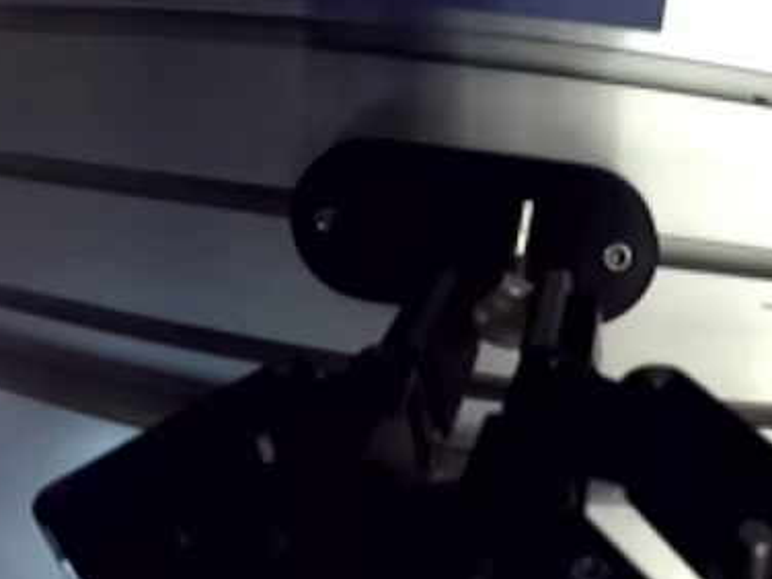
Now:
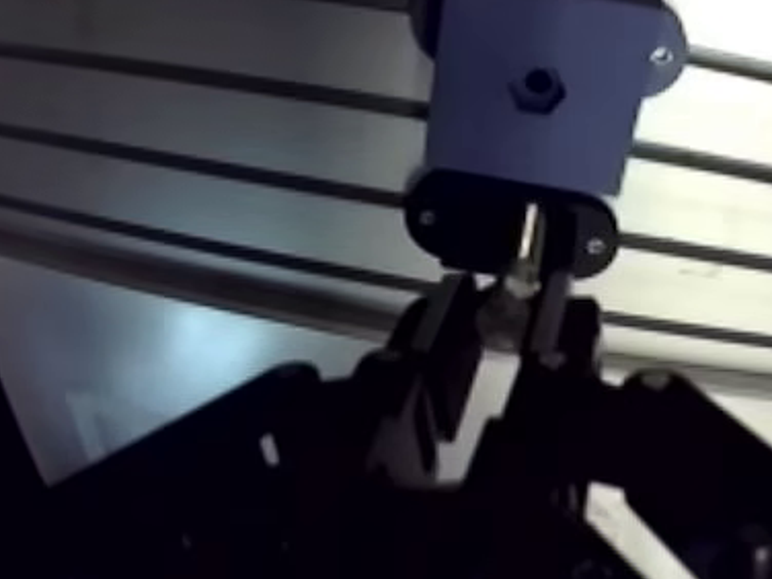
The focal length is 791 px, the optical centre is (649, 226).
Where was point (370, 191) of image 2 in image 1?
[244, 193]
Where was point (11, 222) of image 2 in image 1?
out of view
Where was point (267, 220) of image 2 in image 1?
[100, 251]
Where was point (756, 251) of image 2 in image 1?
out of view
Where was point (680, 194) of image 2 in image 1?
[753, 156]
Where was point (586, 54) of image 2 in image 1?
out of view
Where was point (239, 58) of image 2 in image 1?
out of view
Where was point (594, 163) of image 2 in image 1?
out of view
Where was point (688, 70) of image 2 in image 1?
out of view
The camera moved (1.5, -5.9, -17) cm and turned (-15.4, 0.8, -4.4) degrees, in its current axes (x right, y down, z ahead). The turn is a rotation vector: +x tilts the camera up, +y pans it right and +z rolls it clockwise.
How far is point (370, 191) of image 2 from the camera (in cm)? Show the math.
Same point in image 1: (244, 193)
Lens distortion: too large to triangulate
Depth ≈ 37.4 cm
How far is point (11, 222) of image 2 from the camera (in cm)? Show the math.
Same point in image 1: out of view, so can't triangulate
Depth ≈ 36.5 cm
